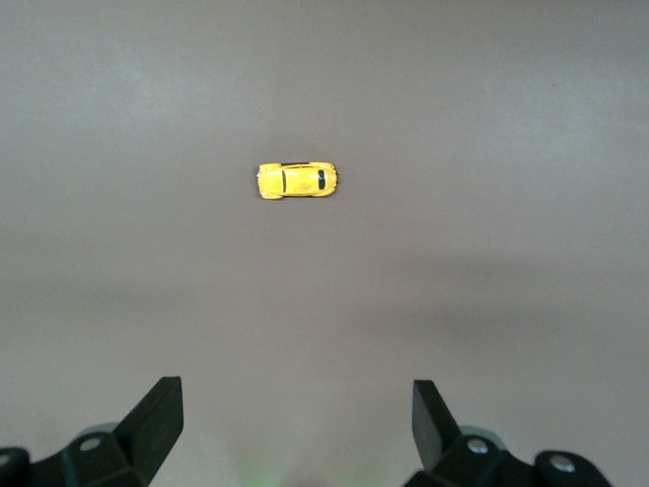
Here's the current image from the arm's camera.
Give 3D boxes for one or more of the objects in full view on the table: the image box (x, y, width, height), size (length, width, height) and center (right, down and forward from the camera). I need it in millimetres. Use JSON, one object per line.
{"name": "yellow toy car", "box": [258, 161, 80, 38], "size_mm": [103, 44, 39], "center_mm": [-36, -87, 536]}

